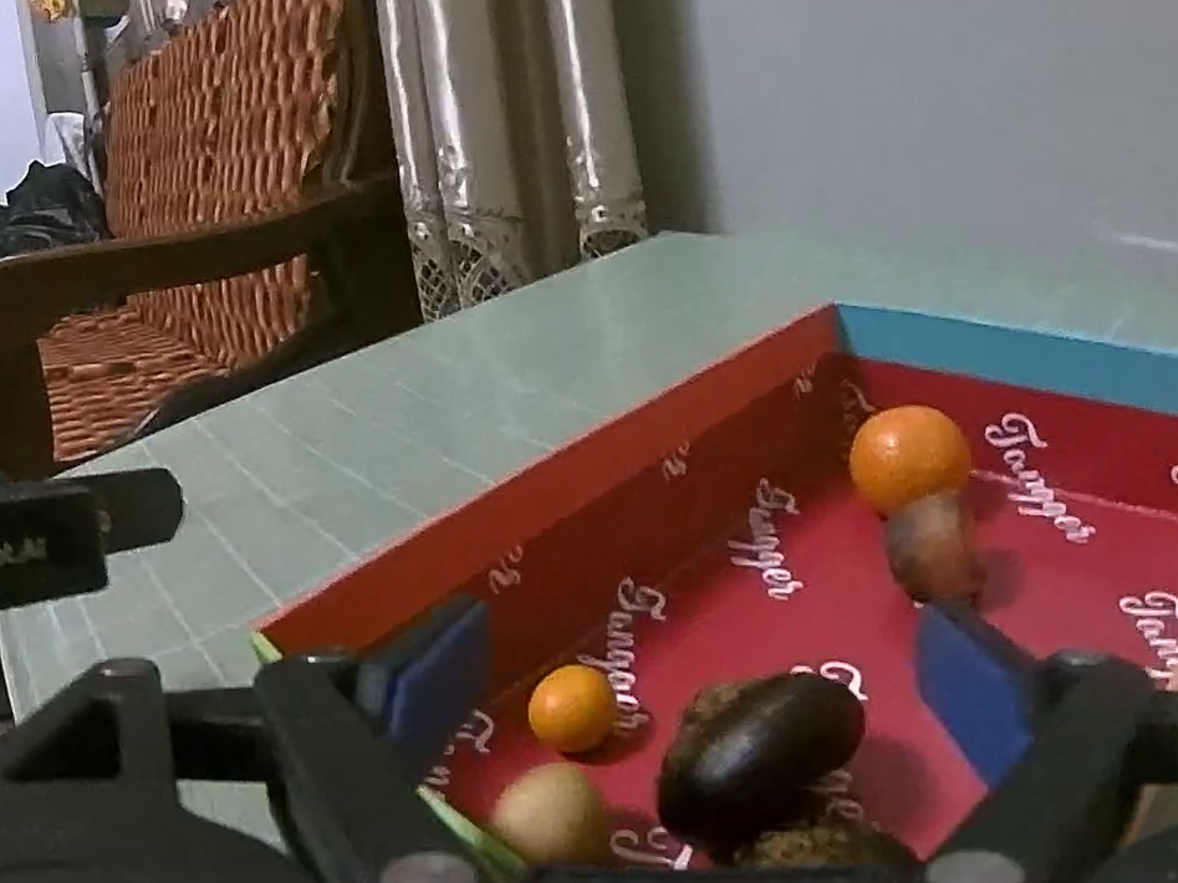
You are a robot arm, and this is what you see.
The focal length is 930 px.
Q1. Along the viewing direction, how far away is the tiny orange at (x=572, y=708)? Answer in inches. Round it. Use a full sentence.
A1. The range from the camera to the tiny orange at (x=572, y=708) is 8 in.

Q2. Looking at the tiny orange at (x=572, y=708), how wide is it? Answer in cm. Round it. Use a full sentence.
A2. The true width of the tiny orange at (x=572, y=708) is 2 cm.

